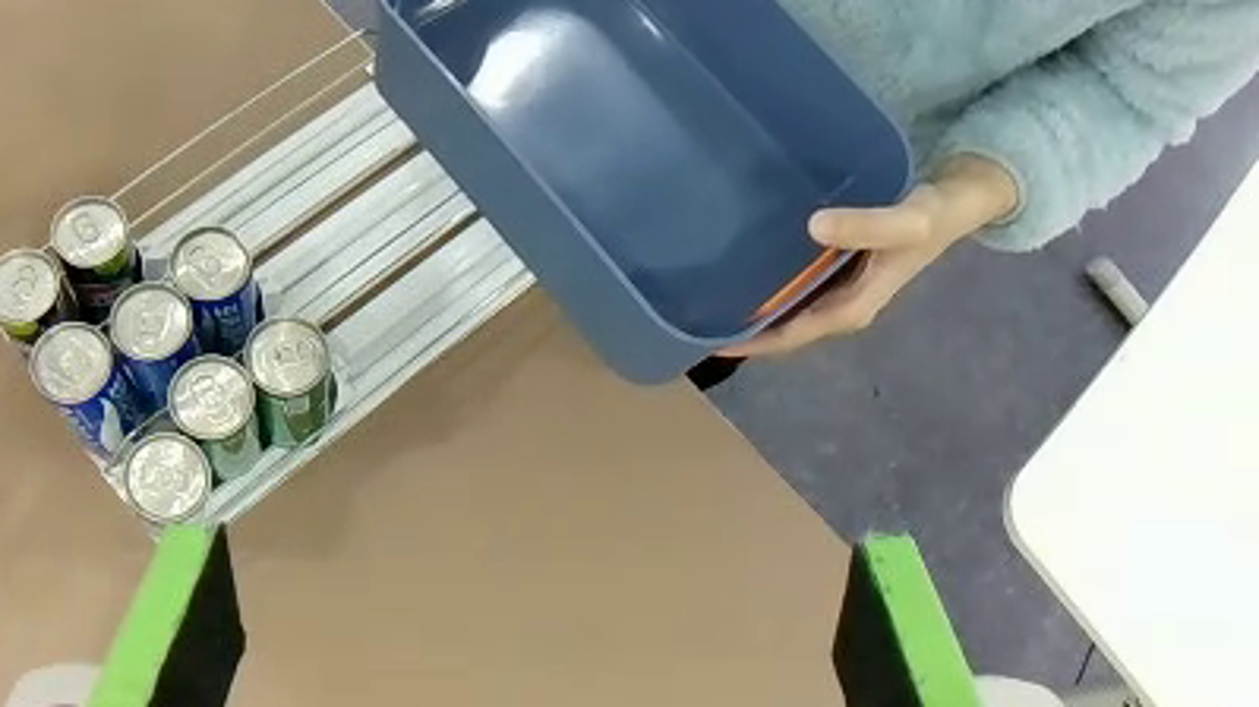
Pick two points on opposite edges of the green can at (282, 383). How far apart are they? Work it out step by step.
Real span ≈ 4.8 cm
Endpoints: (255, 390), (332, 371)
Apparent span = √((332 − 255)² + (390 − 371)²) = 79 px
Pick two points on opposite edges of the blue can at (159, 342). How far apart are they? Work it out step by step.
Real span ≈ 4.9 cm
Endpoints: (120, 362), (191, 327)
Apparent span = √((191 − 120)² + (362 − 327)²) = 79 px
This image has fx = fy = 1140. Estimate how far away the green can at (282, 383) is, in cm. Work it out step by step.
Distance from the camera = focal length × real span / apparent span = 1140 × 4.8 / 79 = 69.3 cm
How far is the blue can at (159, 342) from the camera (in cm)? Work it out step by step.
Distance from the camera = focal length × real span / apparent span = 1140 × 4.9 / 79 = 70.7 cm
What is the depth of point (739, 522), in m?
0.81
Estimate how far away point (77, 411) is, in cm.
65.3
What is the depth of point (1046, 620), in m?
1.73
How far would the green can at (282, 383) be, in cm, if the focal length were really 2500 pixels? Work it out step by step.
Distance from the camera = focal length × real span / apparent span = 2500 × 4.8 / 79 = 151.9 cm
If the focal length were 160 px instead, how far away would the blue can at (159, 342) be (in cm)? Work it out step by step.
Distance from the camera = focal length × real span / apparent span = 160 × 4.9 / 79 = 9.9 cm
